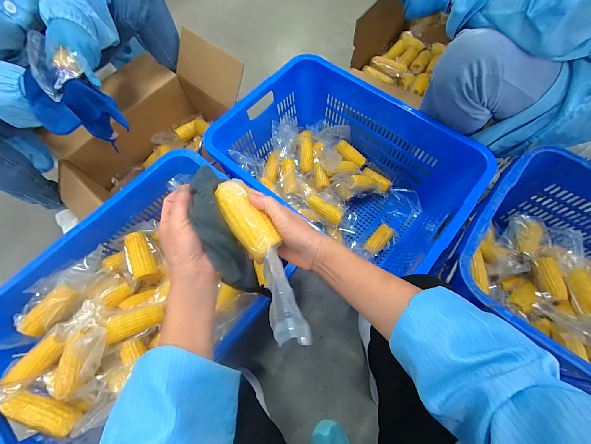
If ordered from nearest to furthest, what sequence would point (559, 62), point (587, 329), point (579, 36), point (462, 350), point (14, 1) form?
point (462, 350) → point (579, 36) → point (559, 62) → point (14, 1) → point (587, 329)

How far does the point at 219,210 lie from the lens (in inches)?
12.63

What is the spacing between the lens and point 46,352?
1.634 ft

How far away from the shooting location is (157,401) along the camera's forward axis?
258 millimetres

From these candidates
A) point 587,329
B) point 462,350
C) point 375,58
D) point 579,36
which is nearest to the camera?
point 462,350

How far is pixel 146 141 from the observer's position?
93.0 centimetres

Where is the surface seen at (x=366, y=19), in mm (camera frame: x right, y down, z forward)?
(203, -581, 727)

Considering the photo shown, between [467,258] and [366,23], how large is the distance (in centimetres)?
70.6

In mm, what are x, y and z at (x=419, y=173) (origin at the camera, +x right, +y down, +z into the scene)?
(374, -146, 767)

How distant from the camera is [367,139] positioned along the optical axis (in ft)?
2.65

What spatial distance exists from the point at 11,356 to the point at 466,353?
833 millimetres

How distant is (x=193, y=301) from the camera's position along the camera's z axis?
0.996ft

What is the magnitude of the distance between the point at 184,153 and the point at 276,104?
32.4 cm

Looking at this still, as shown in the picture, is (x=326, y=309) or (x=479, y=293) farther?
(x=326, y=309)

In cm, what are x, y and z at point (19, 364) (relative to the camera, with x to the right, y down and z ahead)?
(-53.0, 27.3, 48.7)

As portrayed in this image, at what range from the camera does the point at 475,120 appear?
0.59m

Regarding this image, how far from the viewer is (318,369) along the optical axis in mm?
709

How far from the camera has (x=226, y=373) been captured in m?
0.30

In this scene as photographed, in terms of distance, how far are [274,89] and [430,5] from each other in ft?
1.33

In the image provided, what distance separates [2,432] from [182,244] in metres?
0.50

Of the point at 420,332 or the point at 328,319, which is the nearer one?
the point at 420,332

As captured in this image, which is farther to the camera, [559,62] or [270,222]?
[559,62]

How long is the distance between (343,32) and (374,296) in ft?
4.10
